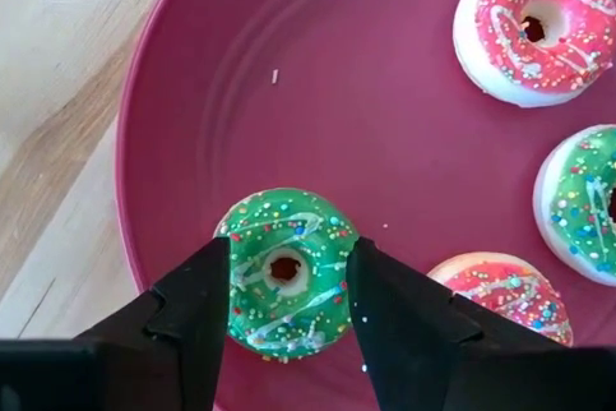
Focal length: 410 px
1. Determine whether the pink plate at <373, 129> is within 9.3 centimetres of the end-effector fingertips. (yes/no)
yes
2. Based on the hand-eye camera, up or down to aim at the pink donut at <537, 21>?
up
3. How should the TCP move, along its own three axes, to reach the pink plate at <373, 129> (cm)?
2.8 to the right, 2.7 up and 4.0 forward
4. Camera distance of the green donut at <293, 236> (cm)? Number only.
11.7
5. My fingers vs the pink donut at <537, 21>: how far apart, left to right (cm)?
8.1 to the right
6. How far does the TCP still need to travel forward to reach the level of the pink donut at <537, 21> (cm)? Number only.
4.7
